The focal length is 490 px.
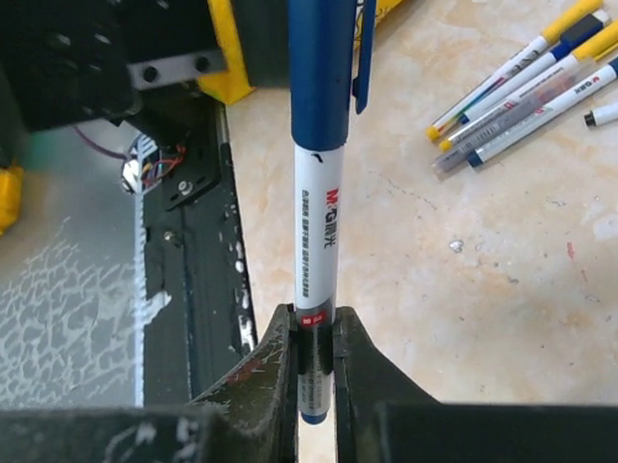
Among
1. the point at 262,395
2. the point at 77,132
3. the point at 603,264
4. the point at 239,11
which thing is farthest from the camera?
the point at 77,132

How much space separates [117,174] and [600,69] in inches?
19.77

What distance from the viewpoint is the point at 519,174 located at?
0.301 m

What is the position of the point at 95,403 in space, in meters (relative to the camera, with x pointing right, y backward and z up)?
(-0.191, -0.436, -0.154)

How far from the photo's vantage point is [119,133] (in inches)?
24.52

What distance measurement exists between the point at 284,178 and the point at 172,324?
0.159m

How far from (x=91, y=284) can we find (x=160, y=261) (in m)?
0.104

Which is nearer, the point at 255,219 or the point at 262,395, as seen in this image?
the point at 262,395

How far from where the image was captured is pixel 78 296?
522 mm

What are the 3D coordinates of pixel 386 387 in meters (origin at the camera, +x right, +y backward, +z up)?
(0.014, -0.083, -0.027)

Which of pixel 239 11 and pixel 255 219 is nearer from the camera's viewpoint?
pixel 239 11

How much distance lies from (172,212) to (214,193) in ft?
0.173

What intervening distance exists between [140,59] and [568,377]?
0.809ft

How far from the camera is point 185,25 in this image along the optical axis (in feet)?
0.612

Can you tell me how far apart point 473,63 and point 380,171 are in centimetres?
10.5

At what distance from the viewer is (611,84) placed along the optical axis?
290 millimetres

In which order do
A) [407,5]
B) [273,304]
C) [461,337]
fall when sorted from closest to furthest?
[461,337]
[273,304]
[407,5]

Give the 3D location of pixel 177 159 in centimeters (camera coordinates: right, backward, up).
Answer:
(-13.5, -50.9, 7.3)

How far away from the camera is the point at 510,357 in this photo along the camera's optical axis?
260mm

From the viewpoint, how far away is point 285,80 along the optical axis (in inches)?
6.01

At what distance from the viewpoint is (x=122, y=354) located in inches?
17.39

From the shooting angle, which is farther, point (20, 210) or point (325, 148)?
point (20, 210)

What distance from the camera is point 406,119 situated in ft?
1.223
